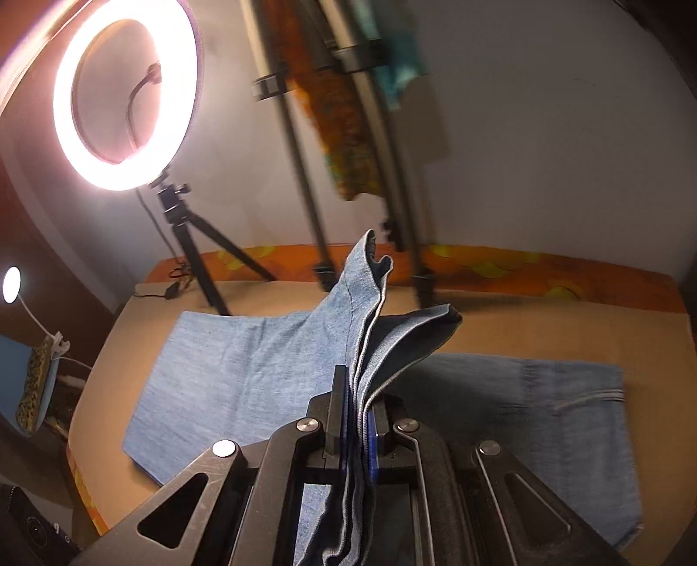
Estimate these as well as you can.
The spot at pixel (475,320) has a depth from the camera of 259mm.
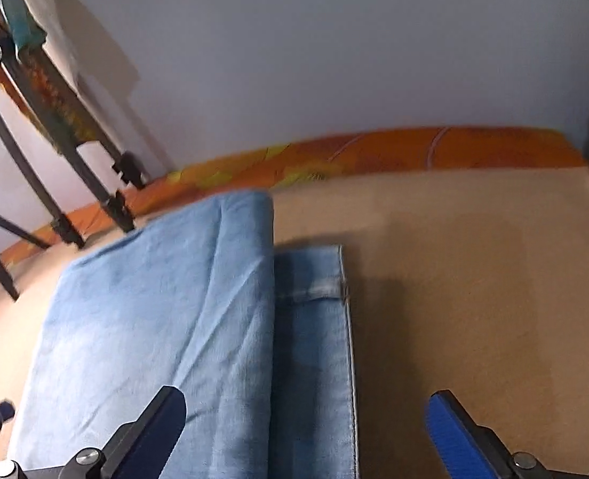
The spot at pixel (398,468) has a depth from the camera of 131mm.
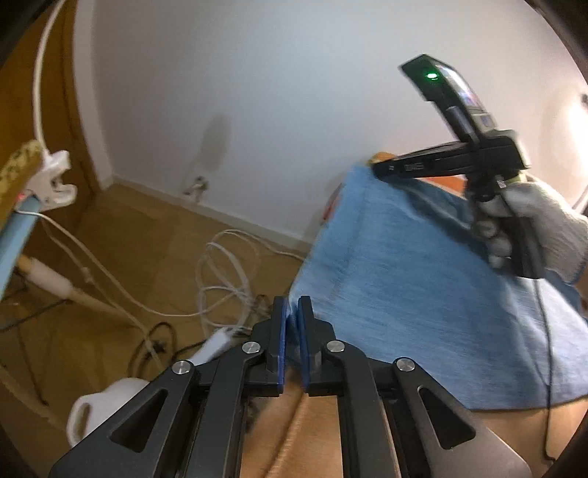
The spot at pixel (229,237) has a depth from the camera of 662mm.
